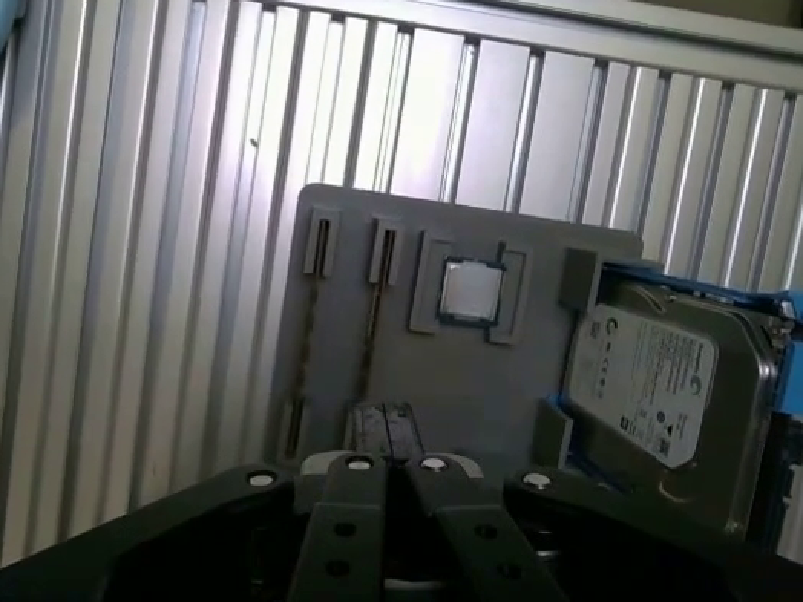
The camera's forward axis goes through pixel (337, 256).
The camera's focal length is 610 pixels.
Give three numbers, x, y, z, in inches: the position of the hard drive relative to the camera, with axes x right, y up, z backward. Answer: 5.7, -2.4, -10.4
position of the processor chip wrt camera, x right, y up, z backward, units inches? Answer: 2.9, -0.8, -13.5
